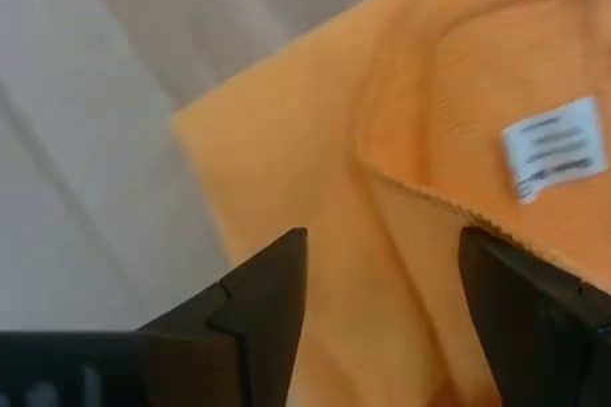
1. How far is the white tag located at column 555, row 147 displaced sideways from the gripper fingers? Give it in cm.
4.8 right
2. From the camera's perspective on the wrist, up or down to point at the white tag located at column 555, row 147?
up
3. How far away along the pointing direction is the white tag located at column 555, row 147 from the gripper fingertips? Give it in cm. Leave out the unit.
1.8
